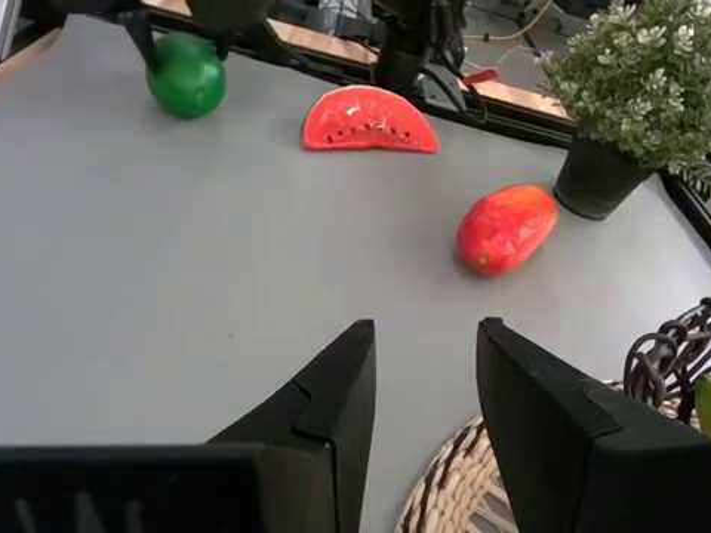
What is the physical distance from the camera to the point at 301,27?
0.683 meters

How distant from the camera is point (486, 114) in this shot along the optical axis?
0.567m

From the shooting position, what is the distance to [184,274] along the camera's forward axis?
31.8 cm

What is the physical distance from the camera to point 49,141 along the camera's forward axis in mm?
381

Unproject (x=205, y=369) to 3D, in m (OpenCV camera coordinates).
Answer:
(-0.083, 0.057, 0.274)

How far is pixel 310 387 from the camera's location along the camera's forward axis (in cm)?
7.3

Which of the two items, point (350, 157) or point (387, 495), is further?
point (350, 157)

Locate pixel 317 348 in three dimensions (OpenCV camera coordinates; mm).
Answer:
(-23, 50, 300)

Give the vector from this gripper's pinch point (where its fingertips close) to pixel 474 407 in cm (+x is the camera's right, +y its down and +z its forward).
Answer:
(5.5, 7.0, 18.4)

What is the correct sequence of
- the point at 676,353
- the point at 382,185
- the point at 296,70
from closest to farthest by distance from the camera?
the point at 676,353 → the point at 382,185 → the point at 296,70

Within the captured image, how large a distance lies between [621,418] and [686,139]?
40.2cm

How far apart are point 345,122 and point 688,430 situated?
1.431ft

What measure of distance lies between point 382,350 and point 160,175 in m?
0.221

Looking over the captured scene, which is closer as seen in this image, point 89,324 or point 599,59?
point 89,324

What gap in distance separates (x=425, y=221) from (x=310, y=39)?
1.227 feet

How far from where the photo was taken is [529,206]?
374 millimetres

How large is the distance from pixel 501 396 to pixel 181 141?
397mm

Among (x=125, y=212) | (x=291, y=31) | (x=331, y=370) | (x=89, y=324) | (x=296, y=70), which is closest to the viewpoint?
(x=331, y=370)

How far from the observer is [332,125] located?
45.6 centimetres

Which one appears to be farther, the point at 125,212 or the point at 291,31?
the point at 291,31

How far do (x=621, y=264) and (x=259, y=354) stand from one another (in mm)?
346

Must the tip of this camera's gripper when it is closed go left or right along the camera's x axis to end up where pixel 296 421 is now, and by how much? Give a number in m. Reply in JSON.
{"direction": "left", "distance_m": 0.026}

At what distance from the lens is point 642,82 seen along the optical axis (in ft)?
1.170

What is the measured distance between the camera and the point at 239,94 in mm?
498

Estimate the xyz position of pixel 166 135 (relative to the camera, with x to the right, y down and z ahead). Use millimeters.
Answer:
(-160, -112, 421)

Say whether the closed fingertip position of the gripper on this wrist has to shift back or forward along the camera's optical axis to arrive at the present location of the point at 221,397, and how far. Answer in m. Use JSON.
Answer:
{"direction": "forward", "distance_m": 0.156}

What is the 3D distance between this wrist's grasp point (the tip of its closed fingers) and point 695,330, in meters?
0.199
